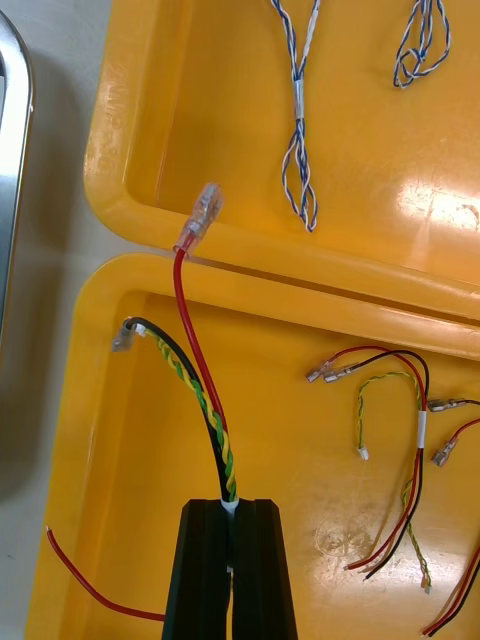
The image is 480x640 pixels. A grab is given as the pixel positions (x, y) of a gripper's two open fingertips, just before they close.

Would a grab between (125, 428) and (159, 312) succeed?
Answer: No

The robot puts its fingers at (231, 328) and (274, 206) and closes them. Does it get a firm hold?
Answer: No

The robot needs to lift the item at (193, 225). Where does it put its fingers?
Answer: [[152, 223], [220, 266]]

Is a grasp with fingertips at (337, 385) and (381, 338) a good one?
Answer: No

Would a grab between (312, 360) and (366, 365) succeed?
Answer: No

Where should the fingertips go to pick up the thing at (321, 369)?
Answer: [[332, 337], [346, 388]]

